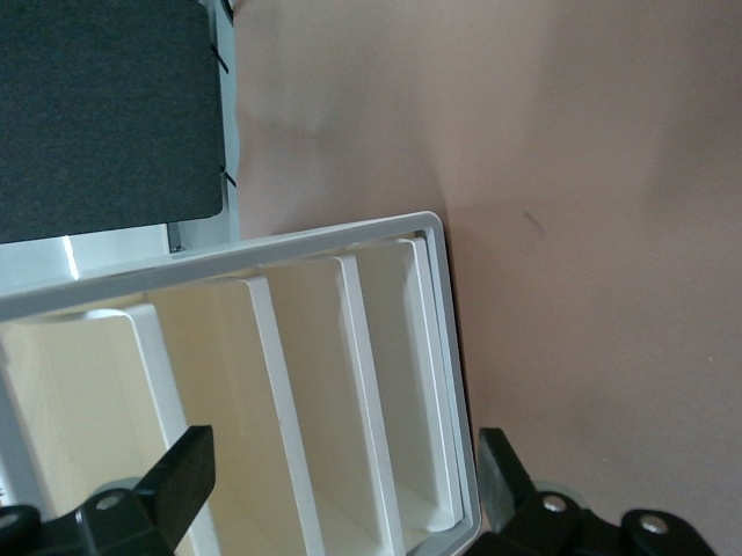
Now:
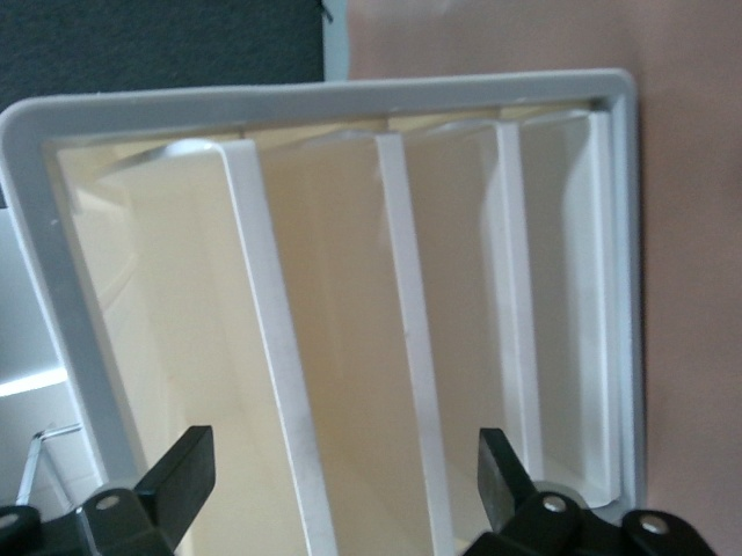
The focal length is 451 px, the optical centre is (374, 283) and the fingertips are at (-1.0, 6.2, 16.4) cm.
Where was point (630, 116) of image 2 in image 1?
[439, 241]
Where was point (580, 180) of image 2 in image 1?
[411, 284]
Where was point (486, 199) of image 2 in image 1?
[341, 310]
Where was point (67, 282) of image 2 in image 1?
[4, 406]
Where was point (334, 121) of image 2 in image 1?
[215, 276]
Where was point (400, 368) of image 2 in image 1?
[278, 446]
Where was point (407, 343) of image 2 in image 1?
[281, 428]
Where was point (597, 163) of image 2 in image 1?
[420, 274]
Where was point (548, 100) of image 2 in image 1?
[377, 239]
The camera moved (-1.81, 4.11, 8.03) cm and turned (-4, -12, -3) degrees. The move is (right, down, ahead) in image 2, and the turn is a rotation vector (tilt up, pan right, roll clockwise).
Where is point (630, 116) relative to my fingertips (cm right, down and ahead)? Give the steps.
In image 1: (439, 241)
Lens distortion: small
With the camera's turn undone = (439, 241) rotated by (4, 12, 3) degrees = (544, 212)
Shift in y = 212 - 116 = 96 px
Pixels from centre = 212 - 283 = -71 px
Depth = (focal length × move down - pixels from centre × move ahead) / shift = (451 × 4.11 - (-71) × 8.03) / 96 = (1853.61 - (-570.13)) / 96 = 2423.74 / 96 = 25.2 cm
Right of the camera ≈ 14.5 cm
Down from the camera ≈ -9.4 cm
From the fingertips = (right, down, depth) - fingertips = (14.5, -9.4, 25.2) - (-1.0, 6.2, 16.4) = (15.5, -15.6, 8.8) cm
Between the fingers? no
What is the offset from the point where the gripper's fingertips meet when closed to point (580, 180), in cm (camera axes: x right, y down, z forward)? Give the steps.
In image 1: (411, 284)
Lens distortion: small
With the camera's turn undone = (411, 284) rotated by (4, 12, 3) degrees = (510, 256)
Shift in y = 256 - 180 = 76 px
Pixels from centre = 256 - 283 = -27 px
Depth = (focal length × move down - pixels from centre × move ahead) / shift = (451 × 4.11 - (-27) × 8.03) / 76 = (1853.61 - (-216.81)) / 76 = 2070.42 / 76 = 27.2 cm
Right of the camera = (x - centre x) × depth / focal length = (580 - 374) × 27.2 / 451 = 12.4 cm
Down from the camera = (y - centre y) × depth / focal length = (180 - 283) × 27.2 / 451 = -6.2 cm
From the fingertips = (right, down, depth) - fingertips = (12.4, -6.2, 27.2) - (-1.0, 6.2, 16.4) = (13.4, -12.4, 10.8) cm
Between the fingers? no
